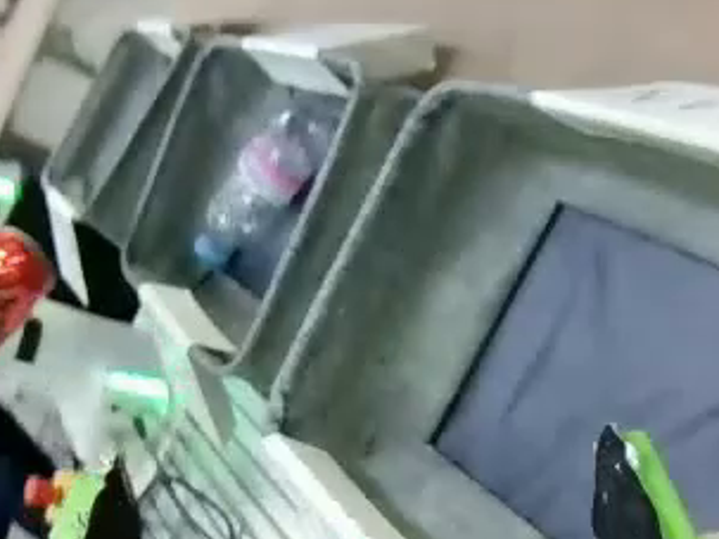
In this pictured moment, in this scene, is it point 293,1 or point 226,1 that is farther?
point 226,1

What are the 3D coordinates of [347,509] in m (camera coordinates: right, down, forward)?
(-0.005, 0.114, 0.403)

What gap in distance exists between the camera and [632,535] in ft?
0.41

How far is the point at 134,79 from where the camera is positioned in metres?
1.05

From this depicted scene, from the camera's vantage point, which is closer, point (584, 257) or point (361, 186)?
point (584, 257)

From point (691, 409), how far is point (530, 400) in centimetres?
10.1

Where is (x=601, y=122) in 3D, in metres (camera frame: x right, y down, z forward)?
(0.104, -0.063, 0.360)

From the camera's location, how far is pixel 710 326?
1.287 feet

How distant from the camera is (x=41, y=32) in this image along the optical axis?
193.2 cm

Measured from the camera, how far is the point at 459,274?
50.2cm

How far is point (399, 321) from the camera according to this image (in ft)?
1.66

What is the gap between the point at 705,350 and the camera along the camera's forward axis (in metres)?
0.39

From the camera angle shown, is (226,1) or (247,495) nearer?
(247,495)

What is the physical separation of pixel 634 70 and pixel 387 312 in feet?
0.67

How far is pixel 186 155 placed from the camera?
76.4 cm

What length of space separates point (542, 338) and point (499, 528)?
0.350ft

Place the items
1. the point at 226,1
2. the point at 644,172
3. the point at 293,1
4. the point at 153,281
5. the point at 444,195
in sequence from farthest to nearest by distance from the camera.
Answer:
the point at 226,1 > the point at 293,1 > the point at 153,281 > the point at 444,195 > the point at 644,172

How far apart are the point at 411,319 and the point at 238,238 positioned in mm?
268

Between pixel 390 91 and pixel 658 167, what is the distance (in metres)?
0.18

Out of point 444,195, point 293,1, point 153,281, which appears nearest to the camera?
point 444,195

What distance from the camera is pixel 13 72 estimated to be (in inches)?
78.71

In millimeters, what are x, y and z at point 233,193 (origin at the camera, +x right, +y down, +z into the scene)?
(-104, -63, 712)

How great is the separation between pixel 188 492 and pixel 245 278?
33.5 cm
